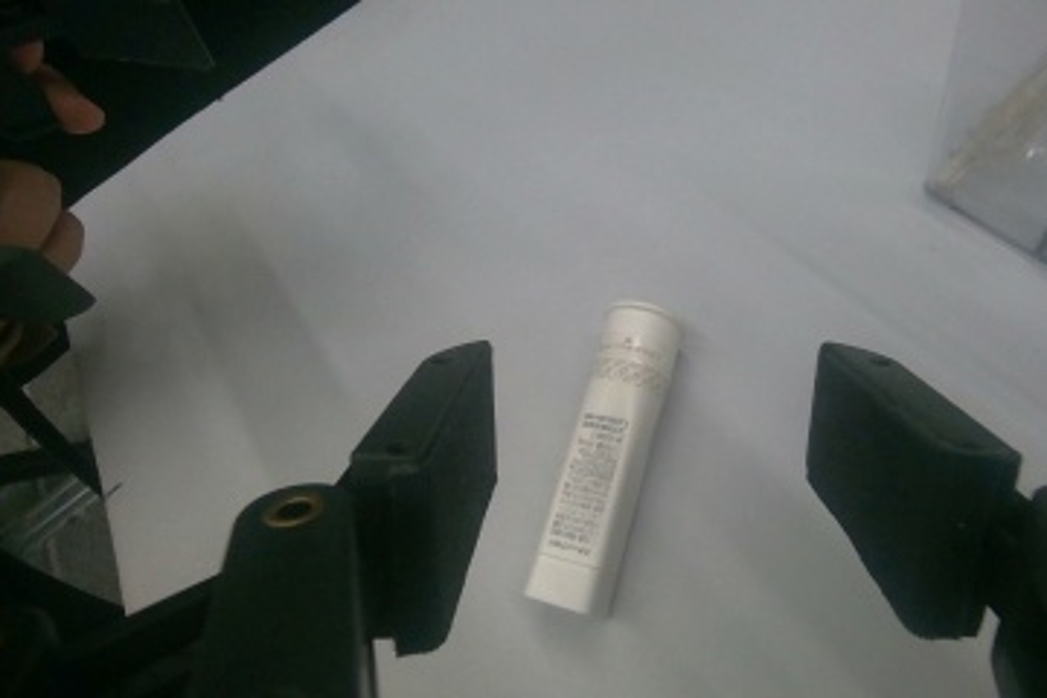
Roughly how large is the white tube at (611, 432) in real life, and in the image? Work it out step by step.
Real size ≈ 8.8 cm
Endpoints: (565, 606), (645, 305)
Size in the image = √((645 − 565)² + (606 − 305)²) = 311 px
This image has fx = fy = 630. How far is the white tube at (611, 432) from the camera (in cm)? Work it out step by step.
Distance = focal length × real size ÷ size in the image = 630 × 8.8 ÷ 311 = 17.8 cm
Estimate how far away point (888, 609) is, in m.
0.158
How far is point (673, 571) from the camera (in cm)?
17.7
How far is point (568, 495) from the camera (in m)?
0.174
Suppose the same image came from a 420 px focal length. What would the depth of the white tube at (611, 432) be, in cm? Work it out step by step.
Distance = focal length × real size ÷ size in the image = 420 × 8.8 ÷ 311 = 11.9 cm
